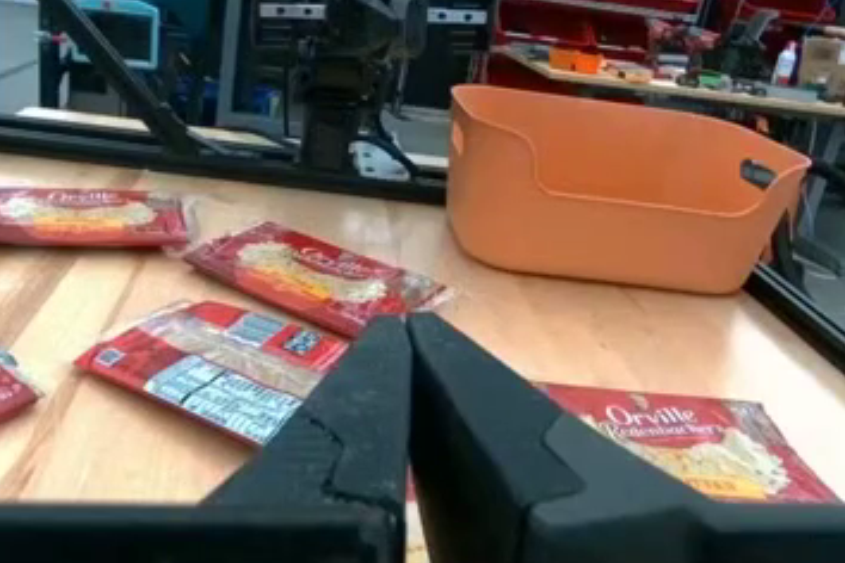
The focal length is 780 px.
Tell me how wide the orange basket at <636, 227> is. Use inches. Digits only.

9.9

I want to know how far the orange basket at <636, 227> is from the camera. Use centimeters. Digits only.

58.4

